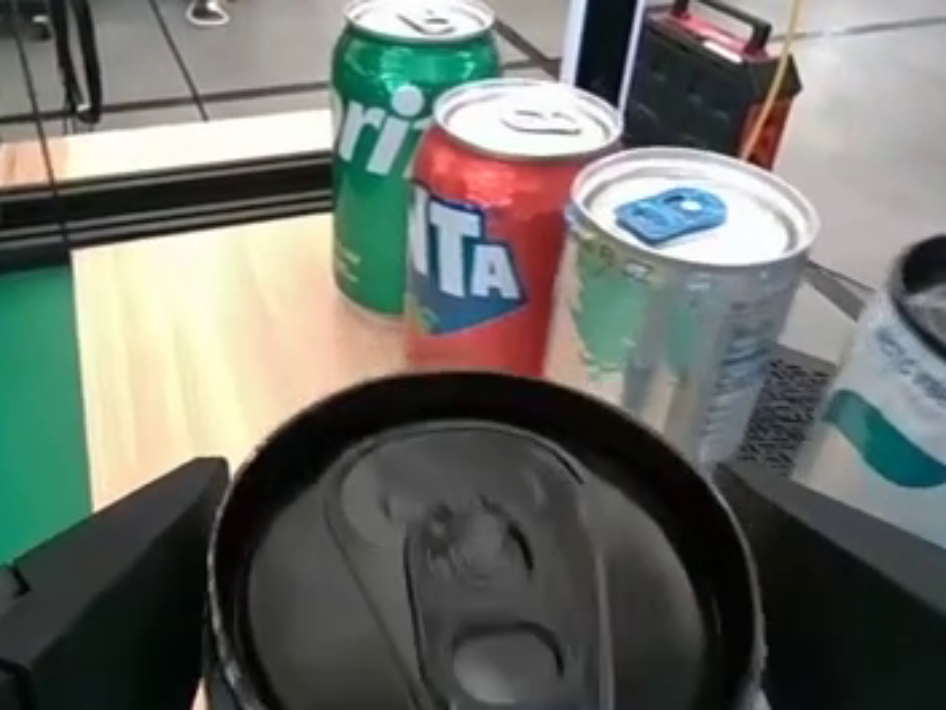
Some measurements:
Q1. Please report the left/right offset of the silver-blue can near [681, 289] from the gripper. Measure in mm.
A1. 48 millimetres to the right.

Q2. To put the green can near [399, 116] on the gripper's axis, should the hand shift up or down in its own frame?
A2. Up.

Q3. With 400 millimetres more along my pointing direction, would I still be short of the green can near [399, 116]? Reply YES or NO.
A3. NO.

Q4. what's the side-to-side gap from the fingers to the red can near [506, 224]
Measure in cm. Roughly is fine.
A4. 2 centimetres to the right.

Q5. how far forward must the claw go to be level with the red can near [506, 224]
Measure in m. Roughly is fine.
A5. ~0.14 metres.

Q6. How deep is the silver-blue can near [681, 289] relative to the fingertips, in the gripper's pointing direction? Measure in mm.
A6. ~76 millimetres.

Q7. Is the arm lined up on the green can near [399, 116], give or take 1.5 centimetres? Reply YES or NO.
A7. NO.

